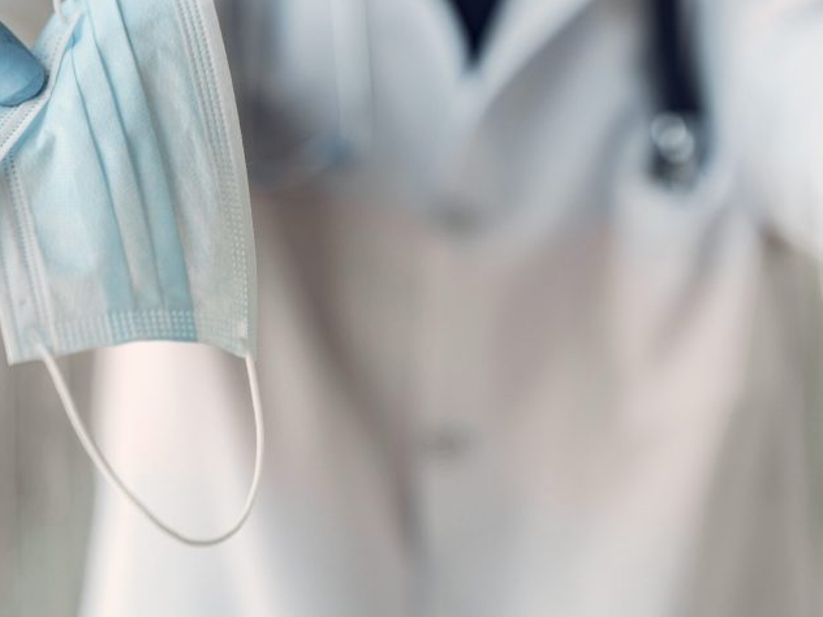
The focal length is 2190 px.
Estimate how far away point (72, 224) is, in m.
0.843
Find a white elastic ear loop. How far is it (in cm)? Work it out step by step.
Position in the image: (123, 484)
Opposite edges: (39, 357), (255, 492)
Size in the image = √((255 − 39)² + (492 − 357)²) = 255 px
True size ≈ 9.7 cm
Distance from the camera = focal length × true size ÷ size in the image = 2190 × 9.7 ÷ 255 = 83.3 cm
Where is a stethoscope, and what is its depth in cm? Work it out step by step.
Position in the image: (354, 39)
Opposite edges: (233, 25), (693, 72)
Size in the image = √((693 − 233)² + (72 − 25)²) = 462 px
True size ≈ 23.5 cm
Distance from the camera = focal length × true size ÷ size in the image = 2190 × 23.5 ÷ 462 = 111.4 cm
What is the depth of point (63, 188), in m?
0.842
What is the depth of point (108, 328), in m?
0.843
